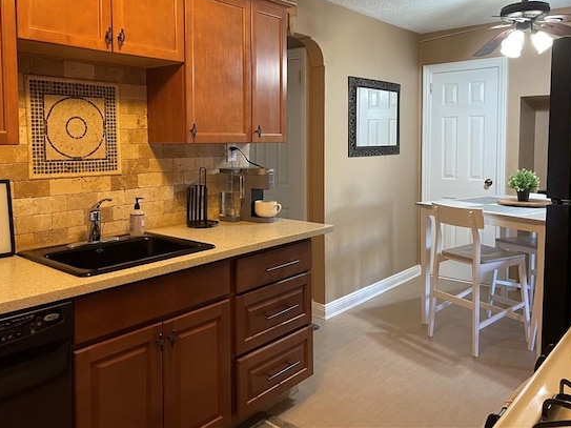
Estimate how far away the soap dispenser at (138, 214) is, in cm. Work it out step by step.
Edges: (137, 196), (137, 236)
Real size ≈ 19.3 cm
Size in pixels = 236 - 196 = 40 px
Focal length ≈ 510 px
Distance = focal length × real size / size in pixels = 510 × 19.3 / 40 = 246.1 cm
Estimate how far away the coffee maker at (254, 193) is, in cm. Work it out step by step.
Edges: (253, 167), (252, 220)
Real size ≈ 29.8 cm
Size in pixels = √((253 - 252)² + (220 - 167)²) = 53 px
Distance = focal length × real size / size in pixels = 510 × 29.8 / 53 = 286.8 cm
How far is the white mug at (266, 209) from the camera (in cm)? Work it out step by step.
Edges: (253, 208), (281, 209)
Real size ≈ 15.6 cm
Size in pixels = √((281 - 253)² + (209 - 208)²) = 28 px
Distance = focal length × real size / size in pixels = 510 × 15.6 / 28 = 284.1 cm
